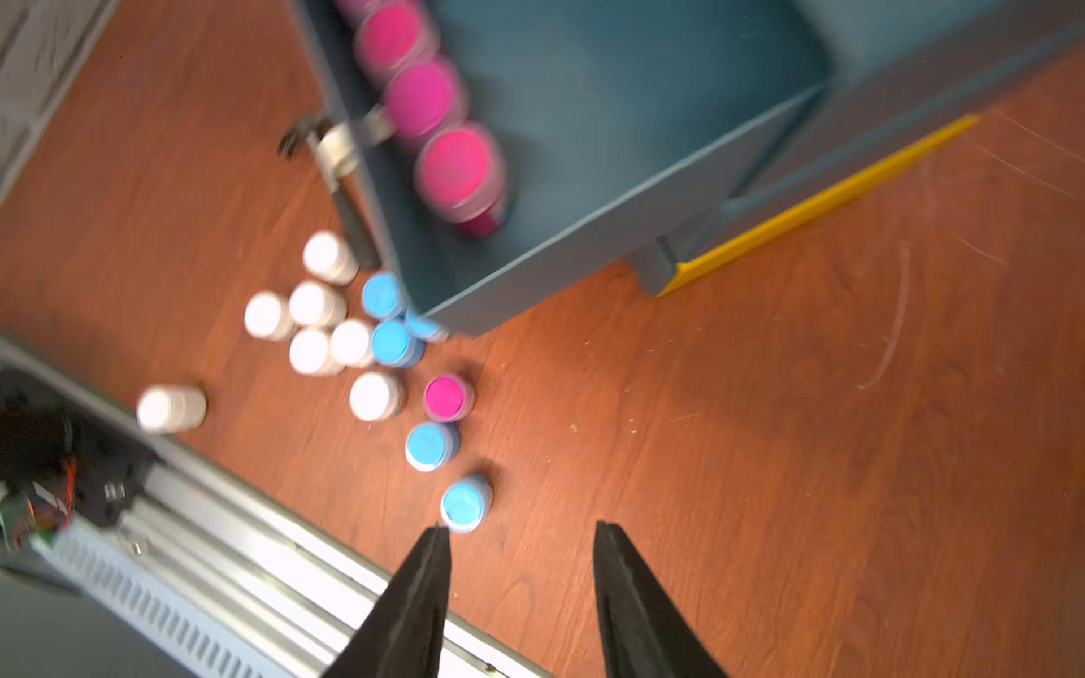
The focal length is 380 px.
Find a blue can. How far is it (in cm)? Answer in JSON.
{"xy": [464, 504], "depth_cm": 27.3}
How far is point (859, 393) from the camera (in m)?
0.284
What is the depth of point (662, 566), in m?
0.282
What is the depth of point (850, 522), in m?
0.273
